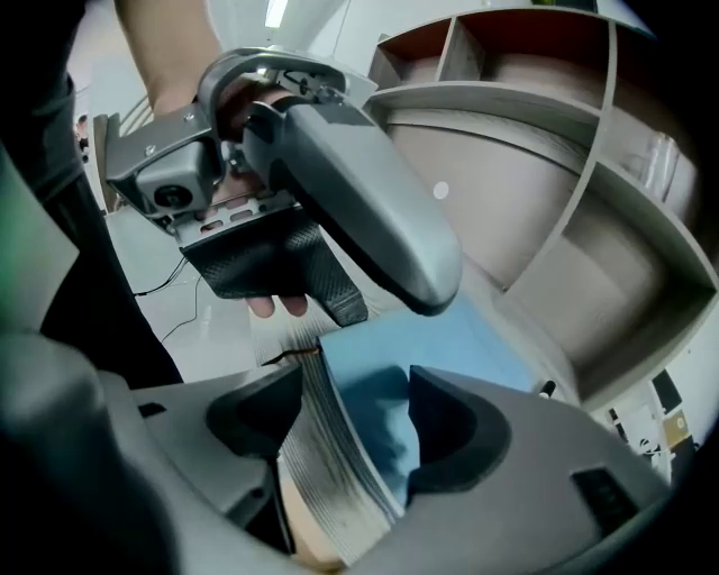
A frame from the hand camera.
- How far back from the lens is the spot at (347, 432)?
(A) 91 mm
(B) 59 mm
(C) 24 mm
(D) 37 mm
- A
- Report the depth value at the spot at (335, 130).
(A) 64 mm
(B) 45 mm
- B
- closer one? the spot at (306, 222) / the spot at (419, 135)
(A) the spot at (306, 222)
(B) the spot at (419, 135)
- A
